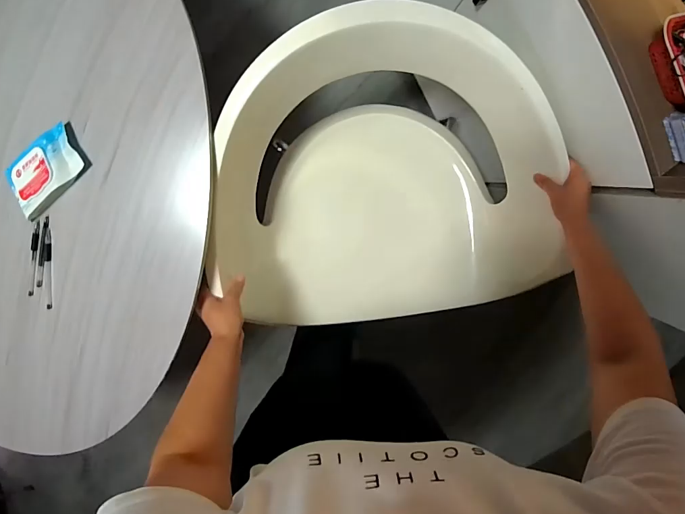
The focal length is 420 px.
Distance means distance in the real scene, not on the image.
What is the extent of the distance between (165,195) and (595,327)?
1.910ft

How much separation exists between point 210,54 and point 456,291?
108.7cm

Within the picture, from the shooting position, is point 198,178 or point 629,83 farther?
point 198,178

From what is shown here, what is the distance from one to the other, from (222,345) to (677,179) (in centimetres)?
65.1

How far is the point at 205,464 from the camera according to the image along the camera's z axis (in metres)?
0.383

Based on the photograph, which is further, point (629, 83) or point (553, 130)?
point (553, 130)

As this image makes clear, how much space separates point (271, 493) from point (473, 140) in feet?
3.147

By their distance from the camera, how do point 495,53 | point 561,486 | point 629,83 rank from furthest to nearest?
point 495,53, point 629,83, point 561,486

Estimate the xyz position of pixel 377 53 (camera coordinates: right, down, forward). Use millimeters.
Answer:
(56, -305, 571)

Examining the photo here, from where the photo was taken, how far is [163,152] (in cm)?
52.5

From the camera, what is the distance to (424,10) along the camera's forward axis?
20.27 inches

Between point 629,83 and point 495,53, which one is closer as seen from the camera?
point 629,83

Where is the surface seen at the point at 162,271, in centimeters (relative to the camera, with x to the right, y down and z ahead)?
(-25.7, 2.6, 55.4)

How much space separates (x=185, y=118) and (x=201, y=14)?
0.945 m

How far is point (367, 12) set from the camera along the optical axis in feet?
1.700

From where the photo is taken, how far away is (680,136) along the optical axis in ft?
1.180

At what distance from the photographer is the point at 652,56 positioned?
0.356 m

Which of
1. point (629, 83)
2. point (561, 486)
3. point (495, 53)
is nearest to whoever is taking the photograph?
point (561, 486)

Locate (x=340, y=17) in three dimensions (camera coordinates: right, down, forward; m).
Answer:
(-0.001, -0.334, 0.512)

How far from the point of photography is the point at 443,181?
795mm

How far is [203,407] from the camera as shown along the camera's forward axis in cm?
44.6

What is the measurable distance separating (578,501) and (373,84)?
1228 mm

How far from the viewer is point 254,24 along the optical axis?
120.8cm
